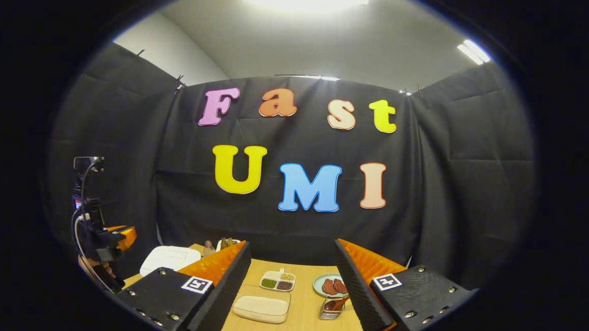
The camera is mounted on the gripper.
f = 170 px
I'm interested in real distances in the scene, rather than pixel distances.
(1) How far are pixel (298, 132) and pixel (170, 235) from each other?
Solution: I'd say 120.1 centimetres.
(2) How far does the camera sit from pixel (363, 204)?
Solution: The depth is 86.9 centimetres.
(3) Determine the distance from pixel (381, 143) to pixel (363, 204).
Solution: Roughly 44.9 centimetres in a straight line.
